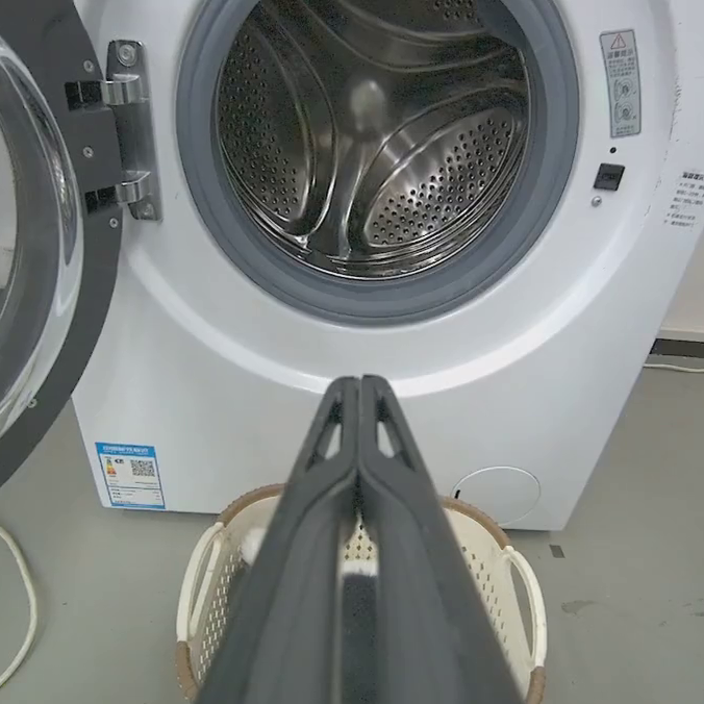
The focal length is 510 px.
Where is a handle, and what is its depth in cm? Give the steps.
Pixel: (194, 579)
Edge pixels: (180, 641), (211, 526)
Size in pixels = √((211 − 180)² + (641 − 526)²) = 119 px
True size ≈ 9.8 cm
Depth = focal length × true size / size in pixels = 510 × 9.8 / 119 = 42.0 cm
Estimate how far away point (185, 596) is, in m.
0.41
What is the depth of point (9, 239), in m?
0.31
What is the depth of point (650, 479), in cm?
82.8
